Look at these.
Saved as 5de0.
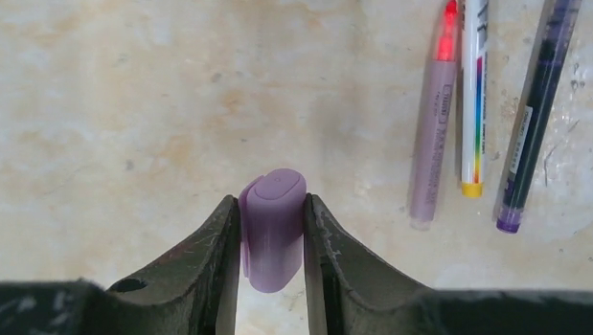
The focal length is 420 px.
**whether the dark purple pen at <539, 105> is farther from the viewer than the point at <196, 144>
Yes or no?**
No.

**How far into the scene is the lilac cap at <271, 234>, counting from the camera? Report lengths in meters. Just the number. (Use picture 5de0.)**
0.134

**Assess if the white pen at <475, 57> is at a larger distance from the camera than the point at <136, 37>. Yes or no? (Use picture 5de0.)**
No.

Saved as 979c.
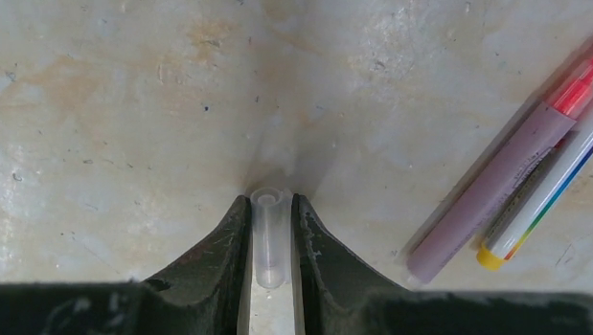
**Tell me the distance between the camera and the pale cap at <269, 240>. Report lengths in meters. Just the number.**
0.154

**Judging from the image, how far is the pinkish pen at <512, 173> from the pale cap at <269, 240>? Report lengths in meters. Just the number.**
0.085

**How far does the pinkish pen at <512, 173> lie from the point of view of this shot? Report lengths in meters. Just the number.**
0.132

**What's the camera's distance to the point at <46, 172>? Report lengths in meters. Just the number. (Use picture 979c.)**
0.144

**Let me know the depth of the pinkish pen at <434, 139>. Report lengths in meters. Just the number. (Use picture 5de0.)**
0.187

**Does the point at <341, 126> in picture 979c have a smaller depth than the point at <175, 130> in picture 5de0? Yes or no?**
Yes.

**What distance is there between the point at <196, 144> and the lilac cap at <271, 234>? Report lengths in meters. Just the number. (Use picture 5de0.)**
0.117

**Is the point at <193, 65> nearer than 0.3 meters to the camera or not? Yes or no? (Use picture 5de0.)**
Yes.

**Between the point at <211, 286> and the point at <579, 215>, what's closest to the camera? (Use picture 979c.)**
point at <211, 286>

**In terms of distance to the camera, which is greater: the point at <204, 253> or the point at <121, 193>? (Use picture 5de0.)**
point at <121, 193>

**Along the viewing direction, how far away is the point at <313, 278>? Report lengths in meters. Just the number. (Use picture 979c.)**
0.079

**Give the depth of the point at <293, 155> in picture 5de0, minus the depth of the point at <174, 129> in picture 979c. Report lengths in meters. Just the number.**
0.085

